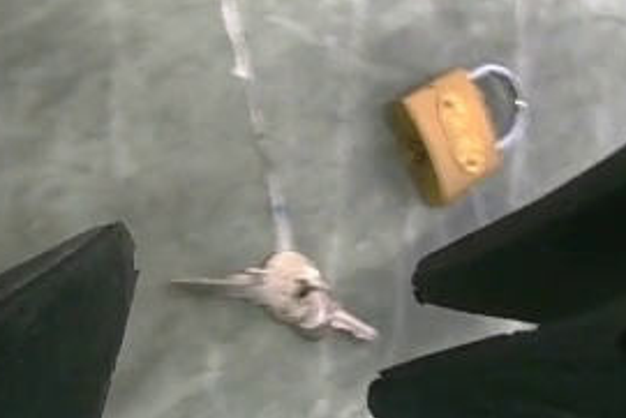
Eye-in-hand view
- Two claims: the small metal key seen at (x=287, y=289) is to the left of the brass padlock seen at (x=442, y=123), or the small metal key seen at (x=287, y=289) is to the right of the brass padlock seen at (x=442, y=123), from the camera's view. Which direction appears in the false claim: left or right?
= right
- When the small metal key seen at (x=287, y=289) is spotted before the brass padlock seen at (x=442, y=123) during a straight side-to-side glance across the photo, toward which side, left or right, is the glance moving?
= right
